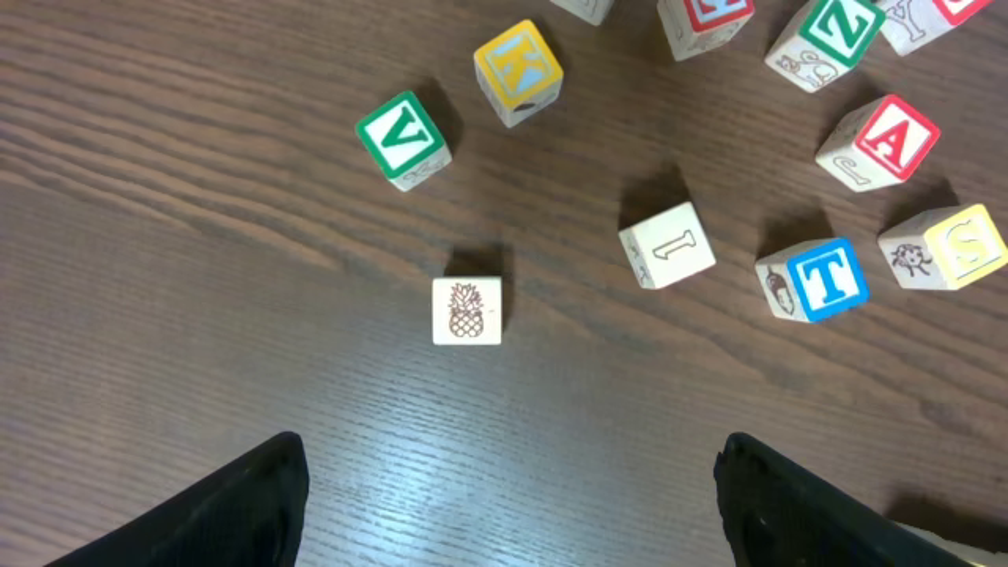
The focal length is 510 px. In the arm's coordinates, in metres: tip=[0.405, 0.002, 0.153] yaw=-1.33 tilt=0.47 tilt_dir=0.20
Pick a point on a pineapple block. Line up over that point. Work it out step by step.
Pineapple block: pixel (466, 314)
Where the gripper would land: (499, 355)
Offset right in the picture ≈ -0.014 m
Offset up in the picture ≈ 0.023 m
Picture right, in the arm's axes = (cos(yaw), sin(yaw)) = (cos(-1.33), sin(-1.33)) = (0.238, -0.971)
Picture up, in the arm's axes = (-sin(yaw), cos(yaw)) = (0.971, 0.238)
Move = offset right × picture right + offset up × picture up = -0.014 × (0.238, -0.971) + 0.023 × (0.971, 0.238) = (0.019, 0.019) m
Target = tip + move = (0.405, 0.002) + (0.019, 0.019) = (0.424, 0.021) m
Distance to move = √(0.019² + 0.019²) = 0.027 m
Already lined up (within 0.02 m)? 0.027 ≥ 0.02, so no
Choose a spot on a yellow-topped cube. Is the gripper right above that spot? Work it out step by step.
Yellow-topped cube: pixel (520, 73)
Where the gripper would land: (499, 355)
Offset right in the picture ≈ 0.009 m
Offset up in the picture ≈ 0.129 m
Picture right, in the arm's axes = (cos(yaw), sin(yaw)) = (cos(-1.33), sin(-1.33)) = (0.238, -0.971)
Picture up, in the arm's axes = (-sin(yaw), cos(yaw)) = (0.971, 0.238)
Move = offset right × picture right + offset up × picture up = 0.009 × (0.238, -0.971) + 0.129 × (0.971, 0.238) = (0.127, 0.022) m
Target = tip + move = (0.405, 0.002) + (0.127, 0.022) = (0.532, 0.024) m
Distance to move = √(0.127² + 0.022²) = 0.129 m
Lined up (within 0.02 m)? 0.129 ≥ 0.02, so no
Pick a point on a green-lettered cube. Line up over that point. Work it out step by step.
Green-lettered cube: pixel (400, 136)
Where the gripper would land: (499, 355)
Offset right in the picture ≈ -0.044 m
Offset up in the picture ≈ 0.100 m
Picture right, in the arm's axes = (cos(yaw), sin(yaw)) = (cos(-1.33), sin(-1.33)) = (0.238, -0.971)
Picture up, in the arm's axes = (-sin(yaw), cos(yaw)) = (0.971, 0.238)
Move = offset right × picture right + offset up × picture up = -0.044 × (0.238, -0.971) + 0.100 × (0.971, 0.238) = (0.087, 0.067) m
Target = tip + move = (0.405, 0.002) + (0.087, 0.067) = (0.492, 0.069) m
Distance to move = √(0.087² + 0.067²) = 0.110 m
Already lined up (within 0.02 m)? 0.110 ≥ 0.02, so no
